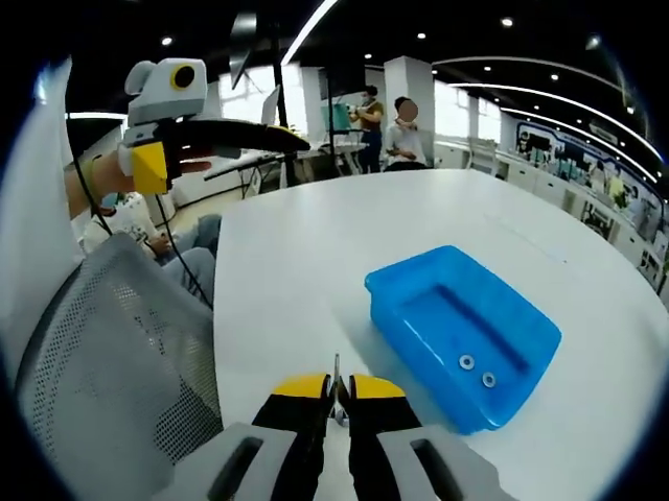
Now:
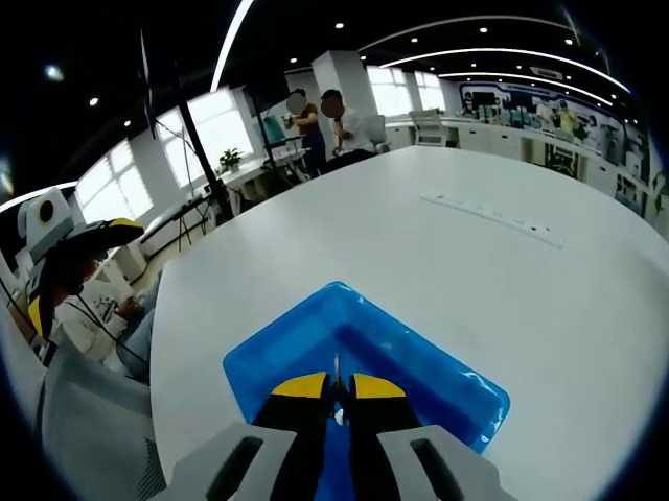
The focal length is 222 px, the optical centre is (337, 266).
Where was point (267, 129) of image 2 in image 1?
[334, 115]
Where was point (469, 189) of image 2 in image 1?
[520, 219]
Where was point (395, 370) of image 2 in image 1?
[480, 318]
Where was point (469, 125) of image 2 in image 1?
[520, 165]
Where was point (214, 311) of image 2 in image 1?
[304, 252]
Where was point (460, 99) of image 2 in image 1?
[515, 137]
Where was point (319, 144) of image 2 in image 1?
[376, 143]
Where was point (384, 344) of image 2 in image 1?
[477, 297]
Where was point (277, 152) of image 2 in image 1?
[336, 140]
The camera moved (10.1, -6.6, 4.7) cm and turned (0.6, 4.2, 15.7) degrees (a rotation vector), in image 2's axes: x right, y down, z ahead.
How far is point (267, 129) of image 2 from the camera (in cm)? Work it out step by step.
Same point in image 1: (334, 115)
Lens distortion: too large to triangulate
Depth ≈ 151.1 cm
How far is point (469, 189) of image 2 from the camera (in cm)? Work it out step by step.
Same point in image 1: (520, 219)
Lens distortion: too large to triangulate
Depth ≈ 40.3 cm
